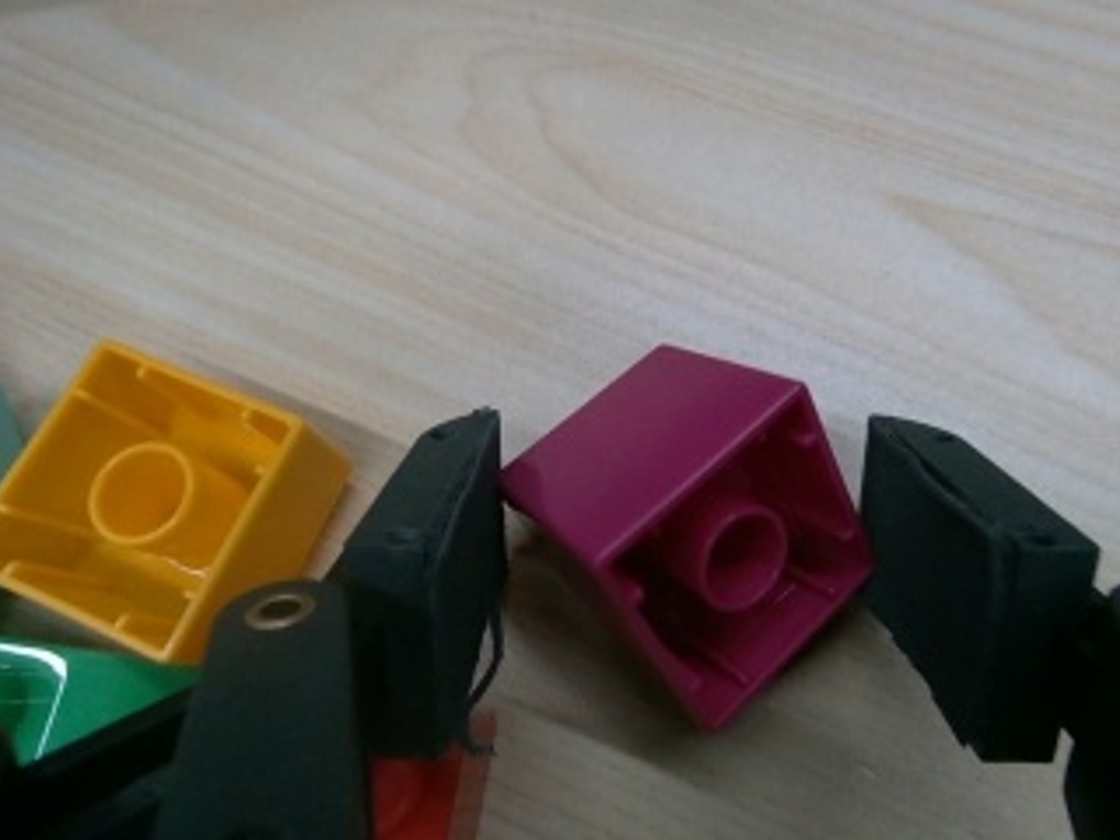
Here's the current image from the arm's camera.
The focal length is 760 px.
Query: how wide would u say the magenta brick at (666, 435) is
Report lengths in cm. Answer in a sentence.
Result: The magenta brick at (666, 435) is approximately 3.0 centimeters in width.
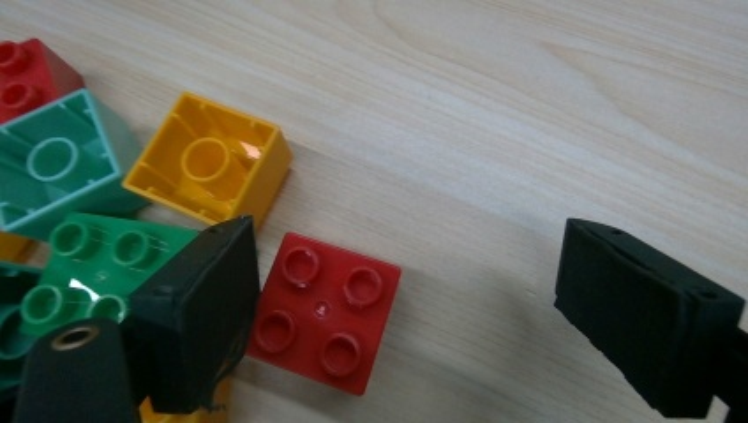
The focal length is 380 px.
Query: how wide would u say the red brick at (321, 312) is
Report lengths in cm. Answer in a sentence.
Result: The red brick at (321, 312) is approximately 3.2 centimeters in width.
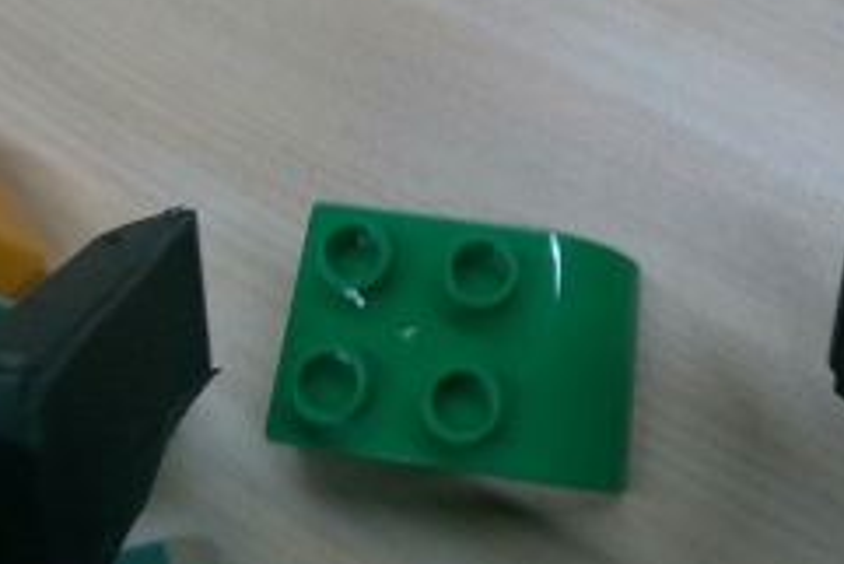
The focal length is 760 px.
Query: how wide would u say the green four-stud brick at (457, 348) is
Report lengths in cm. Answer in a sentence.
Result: The green four-stud brick at (457, 348) is approximately 3.1 centimeters in width.
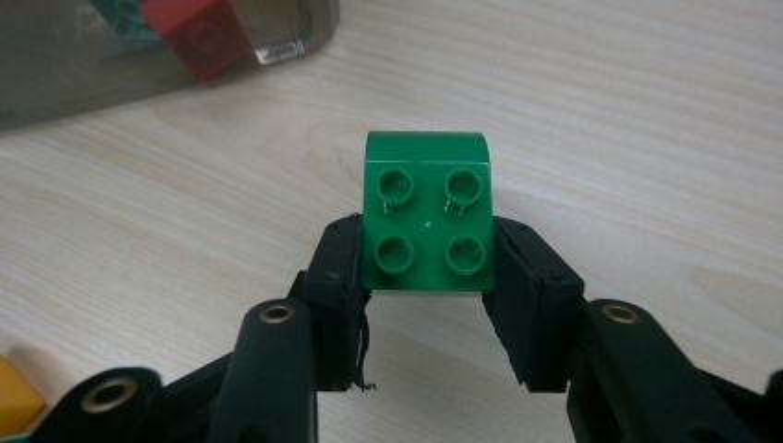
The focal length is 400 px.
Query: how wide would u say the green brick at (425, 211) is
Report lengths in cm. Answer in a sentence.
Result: The green brick at (425, 211) is approximately 3.1 centimeters in width.
